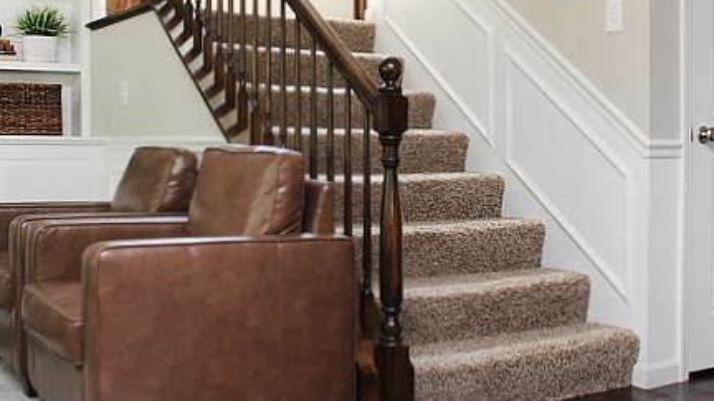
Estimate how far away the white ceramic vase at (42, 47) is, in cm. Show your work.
Edge pixels: (21, 49), (58, 49)
Physical size ≈ 19.4 cm
Size in pixels = 58 − 21 = 37 px
Focal length ≈ 990 px
Distance = focal length × physical size / size in pixels = 990 × 19.4 / 37 = 519.1 cm
